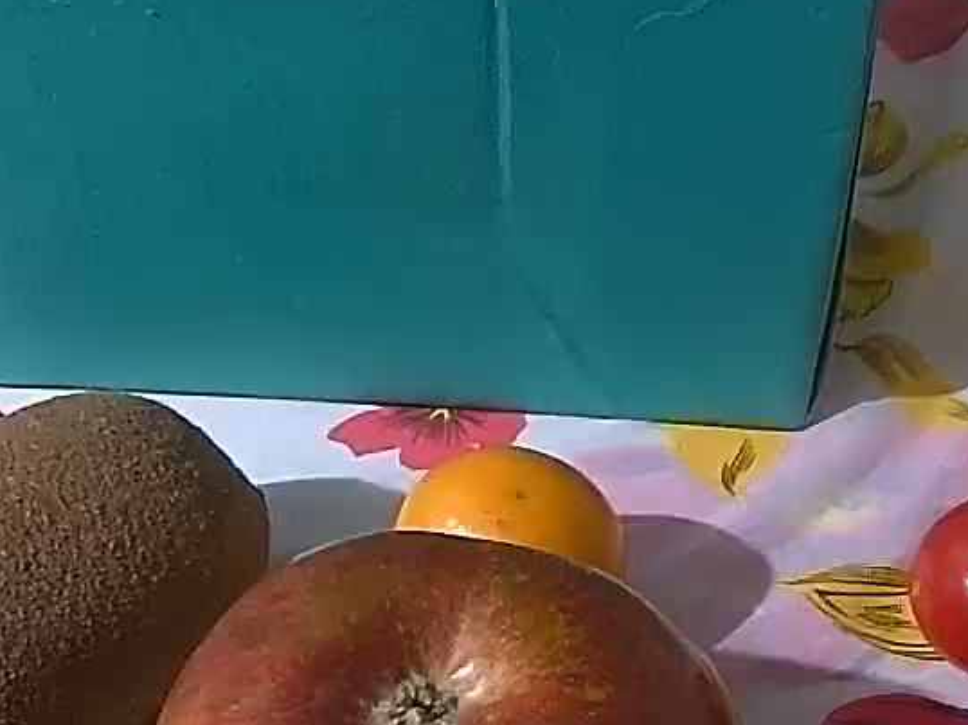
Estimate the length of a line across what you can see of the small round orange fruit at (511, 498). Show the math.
True span ≈ 2.8 cm
Opposite edges: (421, 479), (620, 522)
Span in pixels = √((620 - 421)² + (522 - 479)²) = 204 px
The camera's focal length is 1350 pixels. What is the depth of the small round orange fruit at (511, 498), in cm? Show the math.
Depth = focal length × true span / span in pixels = 1350 × 2.8 / 204 = 18.5 cm
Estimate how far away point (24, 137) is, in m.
0.19
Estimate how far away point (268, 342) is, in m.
0.22
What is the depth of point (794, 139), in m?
0.18
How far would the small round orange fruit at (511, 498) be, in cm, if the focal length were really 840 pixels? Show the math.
Depth = focal length × true span / span in pixels = 840 × 2.8 / 204 = 11.5 cm
